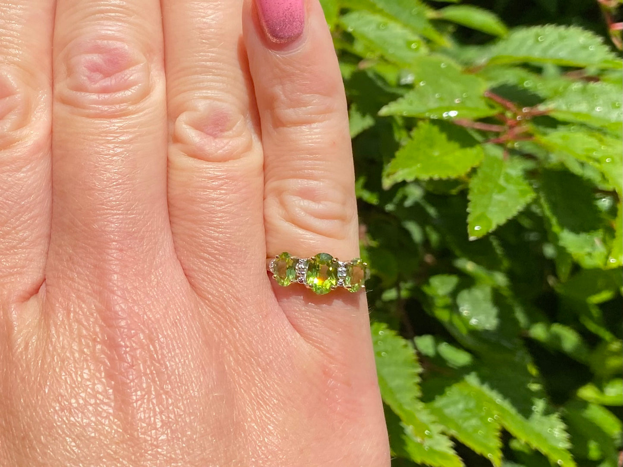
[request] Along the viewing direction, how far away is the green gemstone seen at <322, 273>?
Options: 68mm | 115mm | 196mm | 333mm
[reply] 115mm
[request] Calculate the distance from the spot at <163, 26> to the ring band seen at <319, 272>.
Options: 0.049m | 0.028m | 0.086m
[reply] 0.049m
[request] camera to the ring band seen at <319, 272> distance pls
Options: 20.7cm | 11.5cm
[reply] 11.5cm
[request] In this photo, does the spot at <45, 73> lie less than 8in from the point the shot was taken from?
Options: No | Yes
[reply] Yes
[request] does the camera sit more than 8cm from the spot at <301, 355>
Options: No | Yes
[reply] Yes
